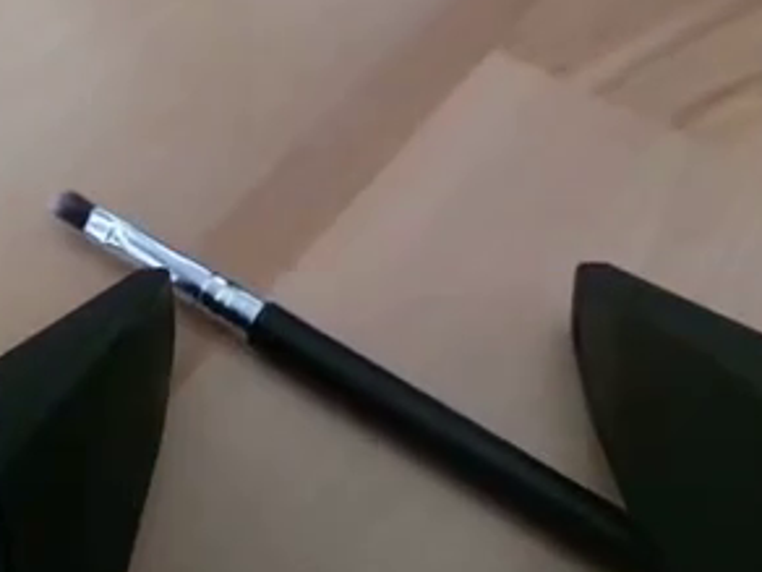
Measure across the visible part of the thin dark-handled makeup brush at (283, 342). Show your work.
Real span ≈ 8.2 cm
Edges: (56, 207), (650, 561)
Span in the image = √((650 - 56)² + (561 - 207)²) = 691 px
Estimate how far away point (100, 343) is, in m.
0.081
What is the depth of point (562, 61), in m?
0.127
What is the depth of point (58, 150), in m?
0.123
